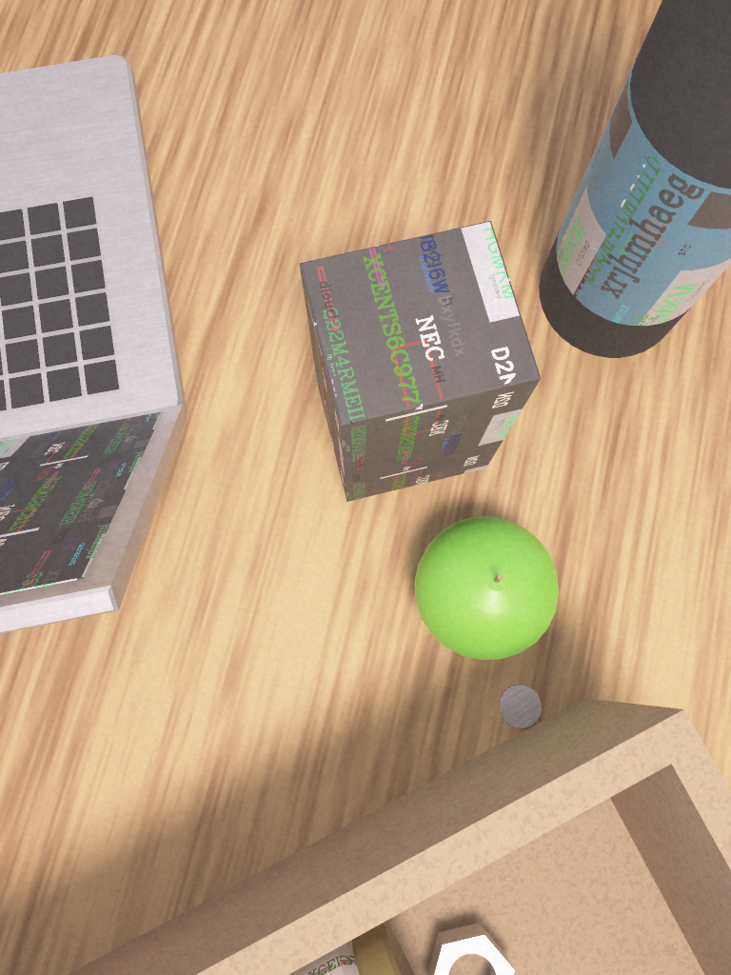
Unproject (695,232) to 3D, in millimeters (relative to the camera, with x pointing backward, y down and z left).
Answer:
(-302, -97, -125)

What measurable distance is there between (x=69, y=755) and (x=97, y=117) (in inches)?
13.26

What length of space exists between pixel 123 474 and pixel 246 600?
11.0cm

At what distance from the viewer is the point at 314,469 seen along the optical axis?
0.406m

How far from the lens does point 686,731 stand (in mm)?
263

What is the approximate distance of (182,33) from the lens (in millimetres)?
466

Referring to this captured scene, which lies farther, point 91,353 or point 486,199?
point 486,199

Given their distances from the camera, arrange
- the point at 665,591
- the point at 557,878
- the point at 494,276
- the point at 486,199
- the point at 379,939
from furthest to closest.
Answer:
the point at 486,199
the point at 665,591
the point at 557,878
the point at 379,939
the point at 494,276

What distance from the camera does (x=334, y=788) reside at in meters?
0.371

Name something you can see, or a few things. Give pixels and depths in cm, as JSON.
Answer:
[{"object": "coin", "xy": [520, 706], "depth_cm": 37.8}]

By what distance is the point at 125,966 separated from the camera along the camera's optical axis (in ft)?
1.012

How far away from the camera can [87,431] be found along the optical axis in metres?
0.378

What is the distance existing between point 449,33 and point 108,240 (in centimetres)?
23.4

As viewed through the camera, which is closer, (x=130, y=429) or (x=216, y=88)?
(x=130, y=429)

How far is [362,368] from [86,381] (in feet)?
0.609

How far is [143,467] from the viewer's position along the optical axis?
1.025 ft

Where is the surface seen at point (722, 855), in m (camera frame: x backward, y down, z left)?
(-0.254, 0.118, -0.114)

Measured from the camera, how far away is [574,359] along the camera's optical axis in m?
0.421
